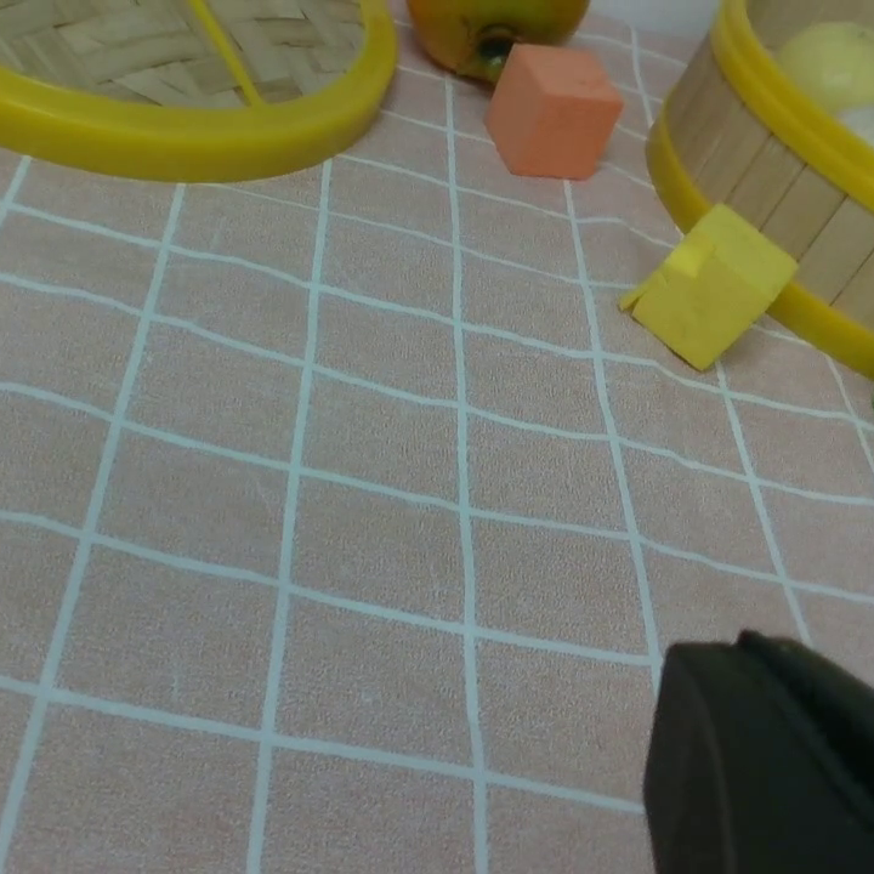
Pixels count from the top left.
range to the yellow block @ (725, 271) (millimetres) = 350
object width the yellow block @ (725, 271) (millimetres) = 47
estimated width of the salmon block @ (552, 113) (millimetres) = 47
